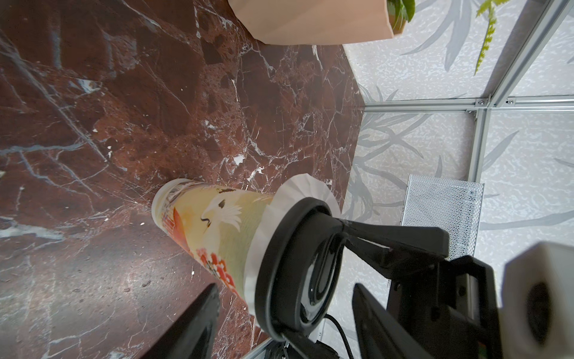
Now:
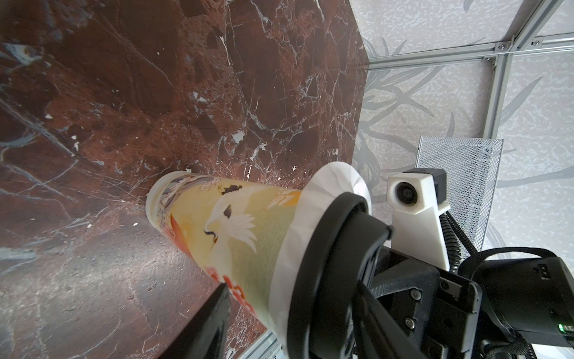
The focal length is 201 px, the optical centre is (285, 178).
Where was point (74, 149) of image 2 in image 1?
[107, 156]
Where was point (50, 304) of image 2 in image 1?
[63, 282]
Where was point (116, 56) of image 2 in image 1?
[151, 90]
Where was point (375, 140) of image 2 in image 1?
[369, 175]
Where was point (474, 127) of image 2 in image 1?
[460, 171]
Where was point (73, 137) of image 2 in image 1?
[109, 147]
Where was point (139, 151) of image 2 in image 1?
[155, 163]
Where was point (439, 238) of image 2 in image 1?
moved
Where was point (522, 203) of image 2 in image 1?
[508, 247]
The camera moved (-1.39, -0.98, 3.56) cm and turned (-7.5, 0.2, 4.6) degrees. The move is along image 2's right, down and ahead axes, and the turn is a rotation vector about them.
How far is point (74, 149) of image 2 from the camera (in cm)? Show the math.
Same point in image 1: (107, 156)
Lens distortion: small
Corrected for the turn = (107, 156) rotated by (7.5, -0.2, -4.6) degrees = (100, 144)
Shift in x = 100 - 74 = 26 px
Pixels from centre = 100 - 285 = -185 px
Depth = (focal length * move right - pixels from centre * move ahead) / shift = (201 * (-1.39) - (-185) * 3.56) / 26 = (-279.39 - (-658.6)) / 26 = 379.21 / 26 = 14.6 cm
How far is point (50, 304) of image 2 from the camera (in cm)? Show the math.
Same point in image 1: (63, 282)
Lens distortion: small, but non-square pixels can throw off triangulation
Depth by eye ~ 14.2 cm
